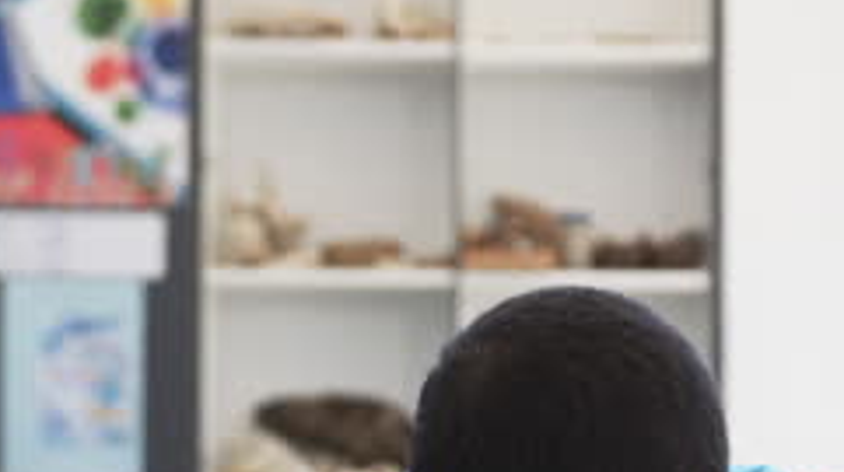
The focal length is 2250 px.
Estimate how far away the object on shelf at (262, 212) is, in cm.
426.2
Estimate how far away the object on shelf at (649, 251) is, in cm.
425.0
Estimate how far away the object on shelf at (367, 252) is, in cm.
421.1
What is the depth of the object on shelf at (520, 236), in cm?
423.8
